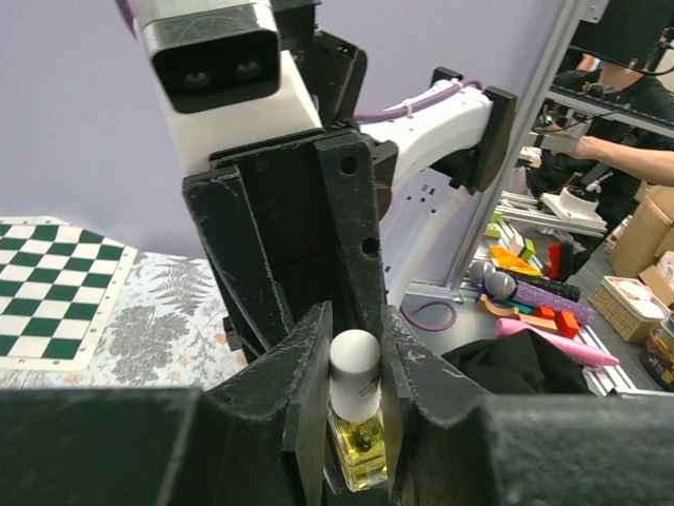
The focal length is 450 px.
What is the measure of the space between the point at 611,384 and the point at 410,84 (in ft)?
2.010

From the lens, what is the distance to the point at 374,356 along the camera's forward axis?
0.132m

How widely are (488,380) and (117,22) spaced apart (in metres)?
0.729

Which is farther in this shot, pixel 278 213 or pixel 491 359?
pixel 491 359

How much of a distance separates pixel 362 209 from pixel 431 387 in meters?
0.108

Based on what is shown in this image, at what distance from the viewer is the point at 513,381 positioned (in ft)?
1.967

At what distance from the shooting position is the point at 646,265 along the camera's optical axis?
2.758 m

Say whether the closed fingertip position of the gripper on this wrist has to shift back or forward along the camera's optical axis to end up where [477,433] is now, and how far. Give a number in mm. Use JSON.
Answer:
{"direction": "back", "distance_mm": 117}

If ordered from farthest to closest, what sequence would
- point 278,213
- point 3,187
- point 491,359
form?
point 3,187
point 491,359
point 278,213

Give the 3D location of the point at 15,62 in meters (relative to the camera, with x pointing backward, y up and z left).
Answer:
(-0.687, 0.279, 0.470)

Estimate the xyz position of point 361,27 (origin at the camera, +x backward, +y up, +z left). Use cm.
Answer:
(-65.7, 32.7, -3.7)

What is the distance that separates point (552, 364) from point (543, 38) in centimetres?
50.5

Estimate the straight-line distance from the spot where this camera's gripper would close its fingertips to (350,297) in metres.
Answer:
0.032

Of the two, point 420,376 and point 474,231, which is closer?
point 420,376

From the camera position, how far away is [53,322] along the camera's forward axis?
64.1cm

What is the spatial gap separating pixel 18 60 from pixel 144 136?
7.52 inches

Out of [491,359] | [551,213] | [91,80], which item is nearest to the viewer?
[491,359]

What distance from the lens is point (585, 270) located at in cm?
300.5

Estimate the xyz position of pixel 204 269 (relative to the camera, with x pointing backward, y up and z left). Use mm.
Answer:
(-811, -29, 231)

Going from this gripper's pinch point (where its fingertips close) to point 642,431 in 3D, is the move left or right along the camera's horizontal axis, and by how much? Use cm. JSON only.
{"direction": "right", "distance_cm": 1.6}

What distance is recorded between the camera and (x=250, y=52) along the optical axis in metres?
0.153

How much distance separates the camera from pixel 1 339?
60.0 cm

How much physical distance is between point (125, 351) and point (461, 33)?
2.178 feet

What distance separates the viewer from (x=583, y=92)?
0.933 metres

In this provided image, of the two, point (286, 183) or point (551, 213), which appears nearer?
point (286, 183)

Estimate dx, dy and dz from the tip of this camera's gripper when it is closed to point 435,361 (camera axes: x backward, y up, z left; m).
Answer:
(0.055, -0.002, -0.015)

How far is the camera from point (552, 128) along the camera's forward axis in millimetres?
933
